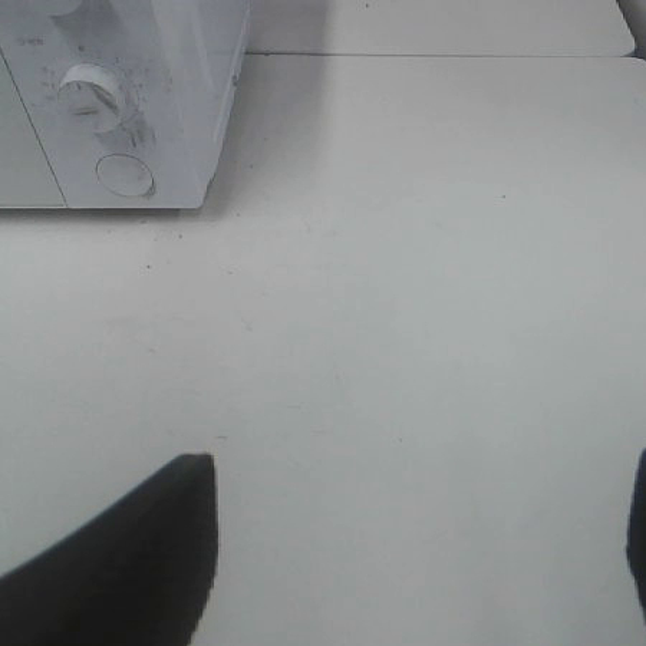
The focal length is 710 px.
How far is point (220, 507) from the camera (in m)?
0.375
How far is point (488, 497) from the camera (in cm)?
37.9
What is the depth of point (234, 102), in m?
0.628
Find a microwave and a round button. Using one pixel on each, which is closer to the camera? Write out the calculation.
Microwave: pixel (101, 99), depth ~ 42.5 cm
Round button: pixel (124, 172), depth ~ 48.5 cm
Compare the depths: 42.5 < 48.5
Answer: microwave
